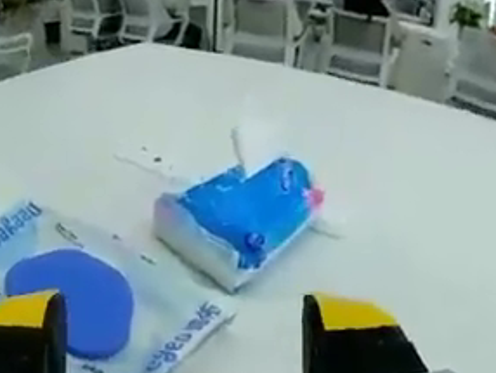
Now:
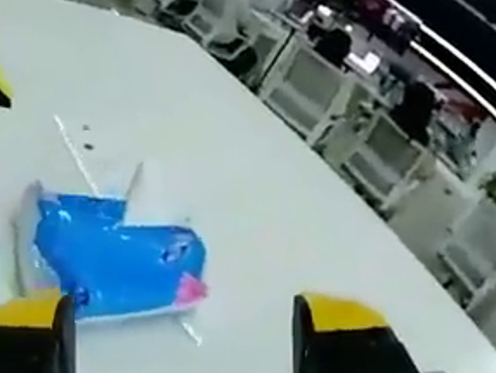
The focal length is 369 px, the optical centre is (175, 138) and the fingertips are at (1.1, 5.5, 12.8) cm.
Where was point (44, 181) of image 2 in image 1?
[166, 190]
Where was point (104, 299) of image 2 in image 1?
[272, 234]
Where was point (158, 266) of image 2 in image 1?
[284, 195]
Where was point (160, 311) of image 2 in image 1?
[303, 227]
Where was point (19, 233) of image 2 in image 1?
[168, 240]
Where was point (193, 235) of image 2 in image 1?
[290, 160]
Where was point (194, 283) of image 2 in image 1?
[314, 192]
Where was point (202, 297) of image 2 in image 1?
[321, 202]
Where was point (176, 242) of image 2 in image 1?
[283, 171]
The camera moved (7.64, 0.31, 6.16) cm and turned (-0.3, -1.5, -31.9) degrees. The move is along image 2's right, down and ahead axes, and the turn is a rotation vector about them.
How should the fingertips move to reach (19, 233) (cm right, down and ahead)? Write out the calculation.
In image 1: (168, 240)
Lens distortion: too large to triangulate
Estimated depth ≈ 25.4 cm
Right of the camera ≈ -11.7 cm
Down from the camera ≈ 7.2 cm
Offset = (right, down, depth) − fingertips = (-11.7, 7.2, 25.4) − (1.1, 5.5, 12.8) = (-12.8, 1.7, 12.6) cm
Between the fingers? no
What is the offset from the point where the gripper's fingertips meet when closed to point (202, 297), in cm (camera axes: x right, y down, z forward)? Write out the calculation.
In image 1: (321, 202)
Lens distortion: too large to triangulate
Estimated depth ≈ 26.1 cm
Right of the camera ≈ 2.0 cm
Down from the camera ≈ 12.1 cm
Offset = (right, down, depth) − fingertips = (2.0, 12.1, 26.1) − (1.1, 5.5, 12.8) = (0.9, 6.6, 13.3) cm
Between the fingers? no
